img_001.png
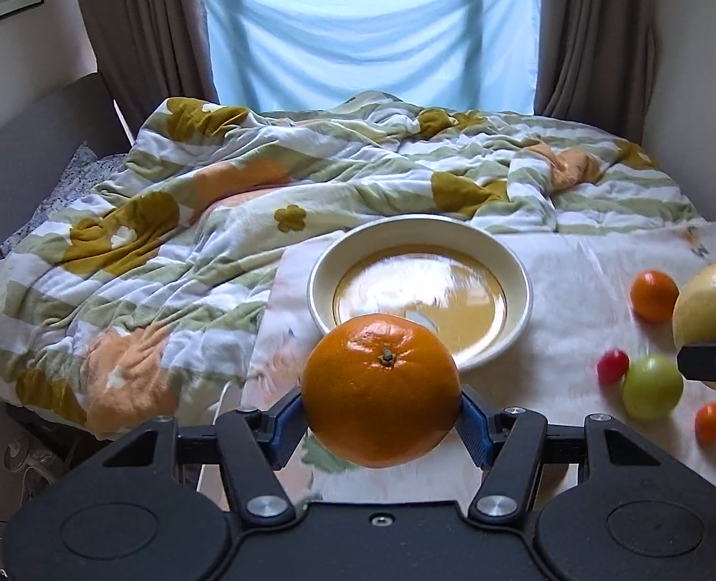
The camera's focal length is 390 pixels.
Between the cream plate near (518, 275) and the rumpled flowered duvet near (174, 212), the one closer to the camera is the cream plate.
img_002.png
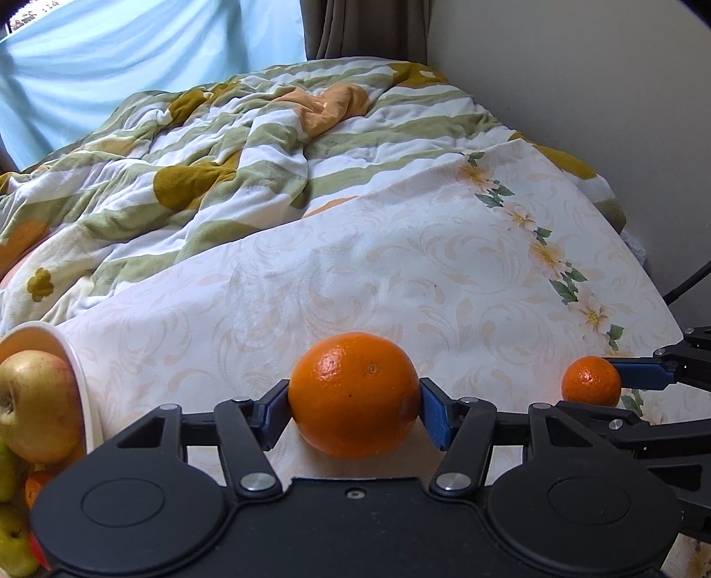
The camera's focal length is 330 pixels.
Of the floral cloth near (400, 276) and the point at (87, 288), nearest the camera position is the floral cloth near (400, 276).
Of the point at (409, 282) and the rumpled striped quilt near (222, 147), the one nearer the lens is the point at (409, 282).
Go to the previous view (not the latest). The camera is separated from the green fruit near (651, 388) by 22 cm.
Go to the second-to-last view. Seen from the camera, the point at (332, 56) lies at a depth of 131 cm.
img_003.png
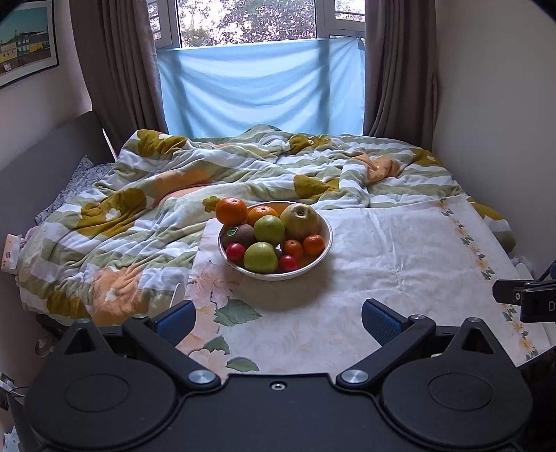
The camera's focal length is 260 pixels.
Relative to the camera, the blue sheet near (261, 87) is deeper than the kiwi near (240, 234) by 95 cm.
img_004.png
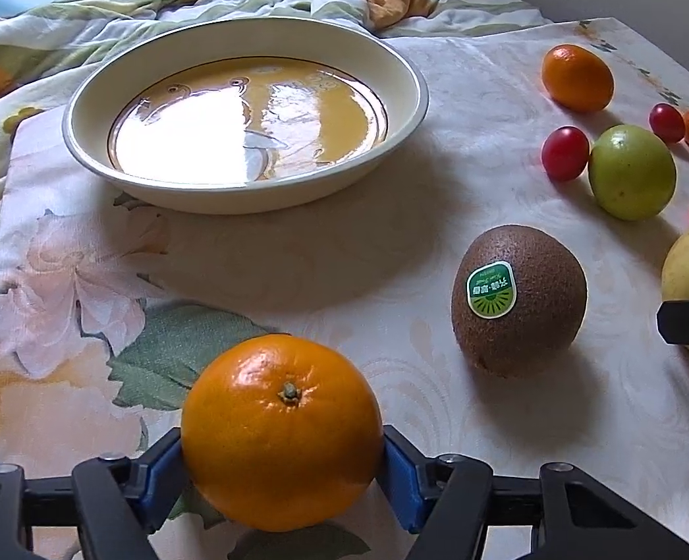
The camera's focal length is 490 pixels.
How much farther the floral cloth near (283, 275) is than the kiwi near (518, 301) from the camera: 4 cm.
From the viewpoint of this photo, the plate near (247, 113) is 27 cm away.
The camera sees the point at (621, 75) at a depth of 39 cm.
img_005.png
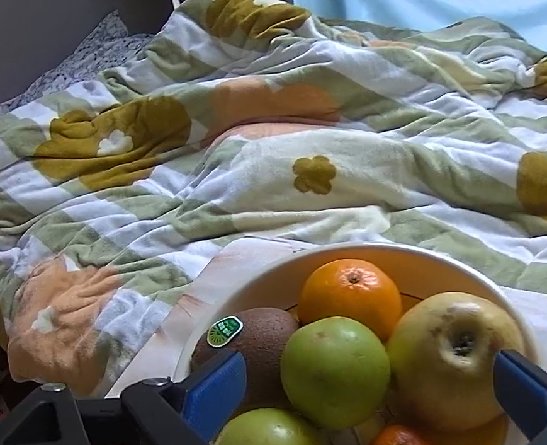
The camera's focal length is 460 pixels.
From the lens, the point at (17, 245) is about 73 cm away.
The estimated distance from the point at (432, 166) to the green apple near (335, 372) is 51 cm.
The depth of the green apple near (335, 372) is 20 cm.
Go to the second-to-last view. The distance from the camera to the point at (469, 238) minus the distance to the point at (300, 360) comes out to 10 cm.
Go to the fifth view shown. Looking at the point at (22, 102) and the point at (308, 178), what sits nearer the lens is the point at (308, 178).
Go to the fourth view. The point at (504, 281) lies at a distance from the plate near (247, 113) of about 18 cm.
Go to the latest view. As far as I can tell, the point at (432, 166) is 64 cm from the camera.
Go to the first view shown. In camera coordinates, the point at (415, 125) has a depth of 107 cm.
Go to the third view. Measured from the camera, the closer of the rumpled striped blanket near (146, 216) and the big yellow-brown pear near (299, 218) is the big yellow-brown pear.
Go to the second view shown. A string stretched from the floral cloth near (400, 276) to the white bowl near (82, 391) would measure 20 cm.
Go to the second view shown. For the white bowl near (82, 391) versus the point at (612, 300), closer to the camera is the white bowl near (82, 391).
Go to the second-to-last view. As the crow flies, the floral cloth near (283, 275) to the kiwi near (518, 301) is 10 cm.
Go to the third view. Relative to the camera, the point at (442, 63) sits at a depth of 95 cm.
